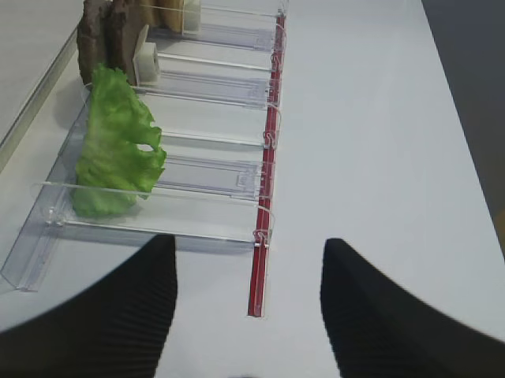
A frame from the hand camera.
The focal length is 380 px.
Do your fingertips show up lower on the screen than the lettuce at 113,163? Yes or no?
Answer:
Yes.
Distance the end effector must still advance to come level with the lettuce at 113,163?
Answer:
Approx. 6.7 inches.
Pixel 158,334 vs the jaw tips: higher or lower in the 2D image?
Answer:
Lower.
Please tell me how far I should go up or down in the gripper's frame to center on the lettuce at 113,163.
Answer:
Down by 1.2 inches.
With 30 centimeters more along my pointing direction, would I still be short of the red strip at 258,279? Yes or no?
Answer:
no
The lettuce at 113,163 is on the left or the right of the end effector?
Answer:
Left!
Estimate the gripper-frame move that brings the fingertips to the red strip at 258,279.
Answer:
Right by 0.2 inches, down by 4.4 inches, forward by 5.5 inches.
